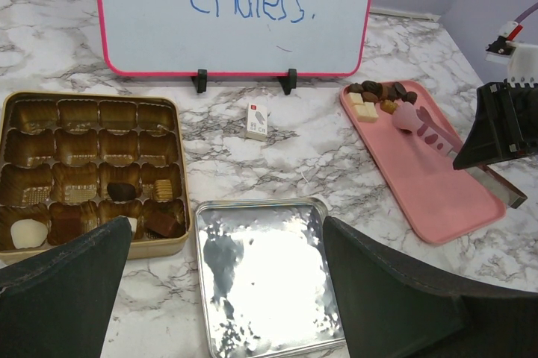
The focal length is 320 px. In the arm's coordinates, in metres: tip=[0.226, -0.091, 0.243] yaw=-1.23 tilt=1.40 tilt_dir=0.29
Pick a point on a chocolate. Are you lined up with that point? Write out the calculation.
Chocolate: pixel (120, 190)
Where the gripper would land, going straight down: (172, 305)
Offset right in the image ≈ -0.070 m
Offset up in the image ≈ 0.109 m
Image right, in the arm's axes = (cos(yaw), sin(yaw)) = (cos(-1.23), sin(-1.23)) = (0.334, -0.942)
Image up, in the arm's axes = (-sin(yaw), cos(yaw)) = (0.942, 0.334)
Move = offset right · image right + offset up · image up = -0.070 · (0.334, -0.942) + 0.109 · (0.942, 0.334) = (0.079, 0.102) m
Target = tip + move = (0.226, -0.091) + (0.079, 0.102) = (0.305, 0.011) m
Distance to move = √(0.079² + 0.102²) = 0.129 m
Lined up (within 0.02 m)? 0.129 ≥ 0.02, so no
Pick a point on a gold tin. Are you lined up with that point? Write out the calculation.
Gold tin: pixel (83, 142)
Where the gripper would land, going straight down: (172, 305)
Offset right in the image ≈ -0.118 m
Offset up in the image ≈ 0.163 m
Image right, in the arm's axes = (cos(yaw), sin(yaw)) = (cos(-1.23), sin(-1.23)) = (0.334, -0.942)
Image up, in the arm's axes = (-sin(yaw), cos(yaw)) = (0.942, 0.334)
Move = offset right · image right + offset up · image up = -0.118 · (0.334, -0.942) + 0.163 · (0.942, 0.334) = (0.114, 0.166) m
Target = tip + move = (0.226, -0.091) + (0.114, 0.166) = (0.340, 0.075) m
Distance to move = √(0.114² + 0.166²) = 0.201 m
Lined up (within 0.02 m)? 0.201 ≥ 0.02, so no
